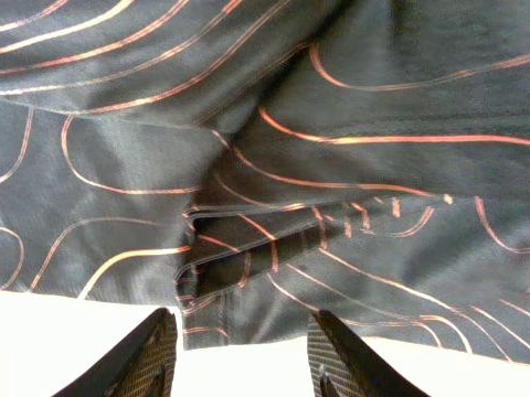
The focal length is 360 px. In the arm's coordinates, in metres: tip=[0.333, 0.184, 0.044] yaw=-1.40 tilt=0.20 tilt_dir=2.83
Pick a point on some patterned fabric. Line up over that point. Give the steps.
Patterned fabric: pixel (264, 160)
Spot straight below the gripper: (253, 219)
Gap right in the picture ≈ 0.003 m
Gap up in the picture ≈ 0.025 m
Picture right, in the arm's axes = (cos(yaw), sin(yaw)) = (cos(-1.40), sin(-1.40)) = (0.170, -0.985)
Picture up, in the arm's axes = (-sin(yaw), cos(yaw)) = (0.985, 0.170)
Move = gap right × picture right + gap up × picture up = 0.003 × (0.170, -0.985) + 0.025 × (0.985, 0.170) = (0.025, 0.001) m
Goal = tip + move = (0.333, 0.184) + (0.025, 0.001) = (0.358, 0.185) m
Length of the move = √(0.025² + 0.001²) = 0.025 m
Lined up before the move (within 0.02 m)? 0.025 ≥ 0.02, so no
